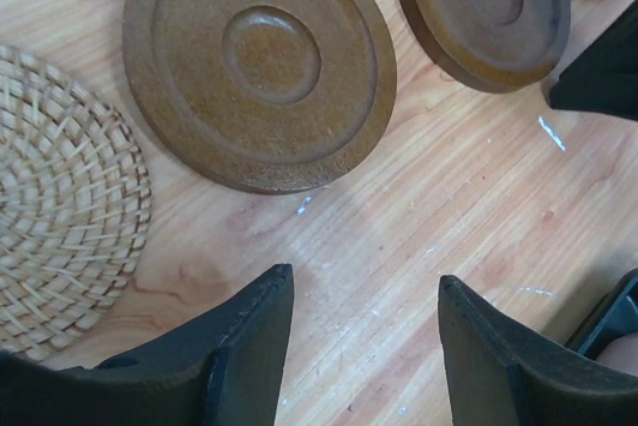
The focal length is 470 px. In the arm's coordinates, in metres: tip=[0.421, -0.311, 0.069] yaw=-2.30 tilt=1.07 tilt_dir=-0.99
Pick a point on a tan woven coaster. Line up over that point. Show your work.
Tan woven coaster: pixel (61, 173)
Where the gripper would land: (310, 278)
Offset right in the image ≈ -0.092 m
Offset up in the image ≈ 0.032 m
Image right, in the arm's axes = (cos(yaw), sin(yaw)) = (cos(-2.30), sin(-2.30)) = (-0.666, -0.746)
Image up, in the arm's axes = (-sin(yaw), cos(yaw)) = (0.746, -0.666)
Move = offset right × image right + offset up × image up = -0.092 × (-0.666, -0.746) + 0.032 × (0.746, -0.666) = (0.085, 0.047) m
New position = tip + move = (0.421, -0.311) + (0.085, 0.047) = (0.506, -0.264) m
Length of the move = √(0.085² + 0.047²) = 0.097 m
Lined up to begin with (within 0.02 m)? 0.097 ≥ 0.02, so no
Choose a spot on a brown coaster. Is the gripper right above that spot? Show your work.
Brown coaster: pixel (260, 59)
Where the gripper would land: (310, 278)
Offset right in the image ≈ -0.028 m
Offset up in the image ≈ 0.086 m
Image right, in the arm's axes = (cos(yaw), sin(yaw)) = (cos(-2.30), sin(-2.30)) = (-0.666, -0.746)
Image up, in the arm's axes = (-sin(yaw), cos(yaw)) = (0.746, -0.666)
Move = offset right × image right + offset up × image up = -0.028 × (-0.666, -0.746) + 0.086 × (0.746, -0.666) = (0.083, -0.036) m
New position = tip + move = (0.421, -0.311) + (0.083, -0.036) = (0.504, -0.347) m
Length of the move = √(0.083² + (-0.036)²) = 0.090 m
Lined up (within 0.02 m)? 0.090 ≥ 0.02, so no
